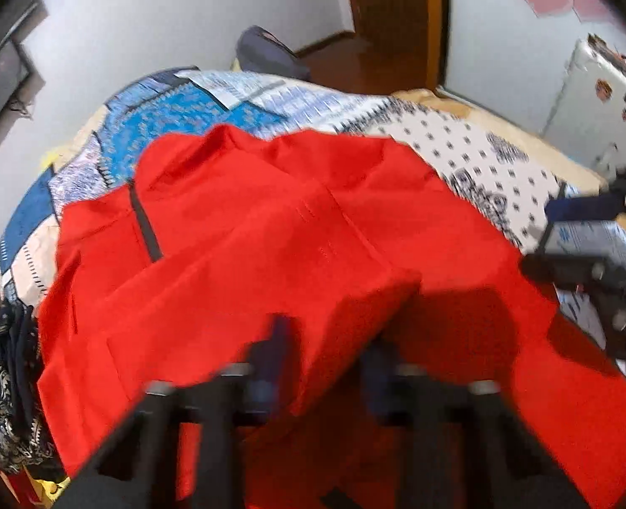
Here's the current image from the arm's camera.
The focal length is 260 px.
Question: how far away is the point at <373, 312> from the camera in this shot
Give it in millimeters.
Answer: 96

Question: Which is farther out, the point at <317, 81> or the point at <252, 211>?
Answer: point at <317, 81>

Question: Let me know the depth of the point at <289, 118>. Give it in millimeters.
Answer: 305

